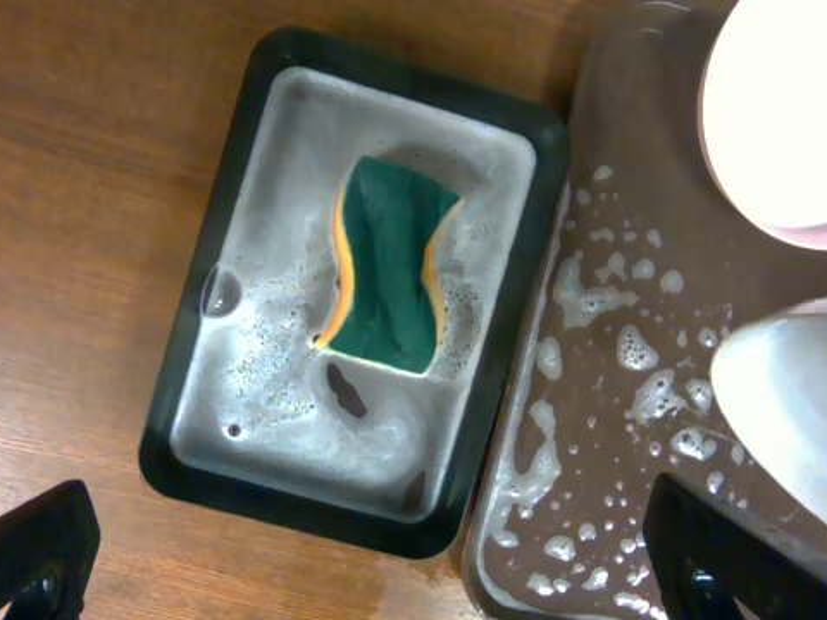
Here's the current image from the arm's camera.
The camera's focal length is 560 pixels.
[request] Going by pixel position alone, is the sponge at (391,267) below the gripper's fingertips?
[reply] No.
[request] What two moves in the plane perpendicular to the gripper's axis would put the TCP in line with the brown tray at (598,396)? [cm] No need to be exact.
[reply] 15 centimeters to the right and 14 centimeters down.
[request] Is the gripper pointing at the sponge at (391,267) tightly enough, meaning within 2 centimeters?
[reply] No.
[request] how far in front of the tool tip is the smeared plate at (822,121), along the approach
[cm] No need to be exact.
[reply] About 31 centimeters.
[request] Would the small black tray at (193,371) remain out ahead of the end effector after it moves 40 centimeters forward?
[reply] No.
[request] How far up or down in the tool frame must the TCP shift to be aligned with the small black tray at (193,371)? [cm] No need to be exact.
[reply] 11 centimeters down.
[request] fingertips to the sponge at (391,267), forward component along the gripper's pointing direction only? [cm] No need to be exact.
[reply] About 23 centimeters.
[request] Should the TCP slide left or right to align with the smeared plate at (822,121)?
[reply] Right.
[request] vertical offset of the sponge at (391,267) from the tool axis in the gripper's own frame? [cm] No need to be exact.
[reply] 5 centimeters down.
